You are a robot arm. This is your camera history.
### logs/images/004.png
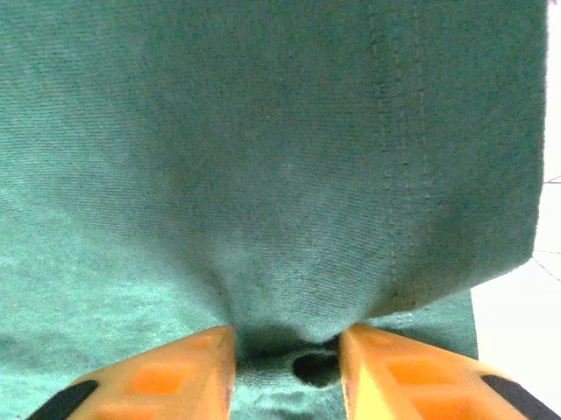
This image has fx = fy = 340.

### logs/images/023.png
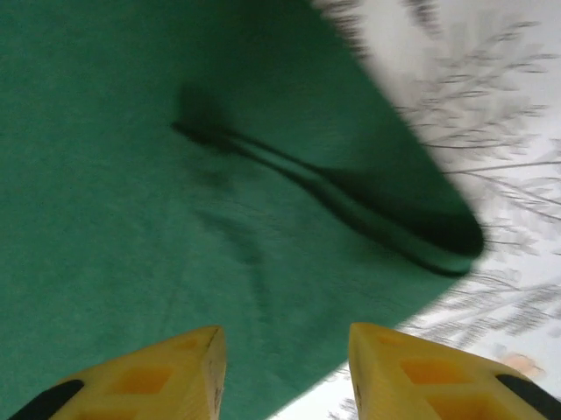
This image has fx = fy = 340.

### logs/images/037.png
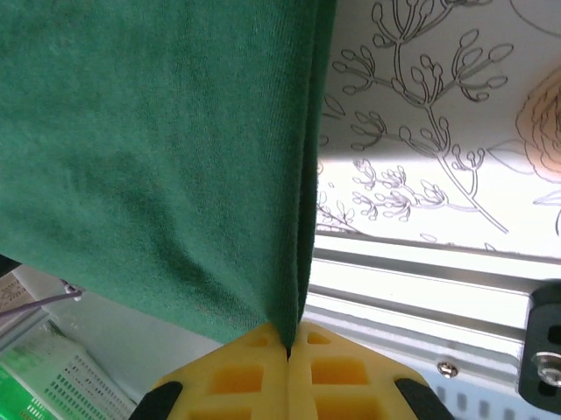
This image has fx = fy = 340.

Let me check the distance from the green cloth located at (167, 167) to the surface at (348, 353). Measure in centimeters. 10.9
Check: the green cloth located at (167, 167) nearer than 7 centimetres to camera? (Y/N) N
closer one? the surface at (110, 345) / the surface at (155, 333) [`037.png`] surface at (155, 333)
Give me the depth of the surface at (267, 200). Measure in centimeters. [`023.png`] 12.3
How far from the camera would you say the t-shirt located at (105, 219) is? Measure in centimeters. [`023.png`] 14.4
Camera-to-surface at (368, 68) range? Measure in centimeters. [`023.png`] 9.7
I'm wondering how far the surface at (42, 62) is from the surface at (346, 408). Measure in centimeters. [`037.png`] 20.0
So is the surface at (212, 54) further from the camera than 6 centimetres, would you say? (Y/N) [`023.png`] Y
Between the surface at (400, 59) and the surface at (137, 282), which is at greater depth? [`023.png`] surface at (137, 282)
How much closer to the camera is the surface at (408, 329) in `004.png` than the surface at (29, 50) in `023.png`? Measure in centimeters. 2.4
